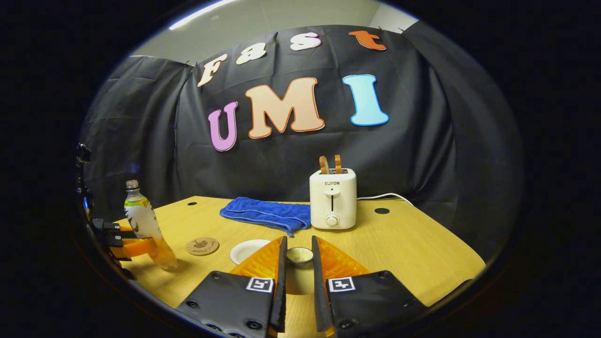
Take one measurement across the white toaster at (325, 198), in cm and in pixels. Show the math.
True size: about 12.4 cm
Edge pixels: (309, 199), (356, 198)
Size in the image = sqrt((356 - 309)^2 + (199 - 198)^2) = 47 px
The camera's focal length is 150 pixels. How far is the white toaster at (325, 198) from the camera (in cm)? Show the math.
Depth = focal length * true size / size in the image = 150 * 12.4 / 47 = 39.6 cm
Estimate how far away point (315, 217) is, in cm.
39.6
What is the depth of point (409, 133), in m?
0.475
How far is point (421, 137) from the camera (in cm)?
45.9
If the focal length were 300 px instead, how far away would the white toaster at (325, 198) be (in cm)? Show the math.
Depth = focal length * true size / size in the image = 300 * 12.4 / 47 = 79.1 cm
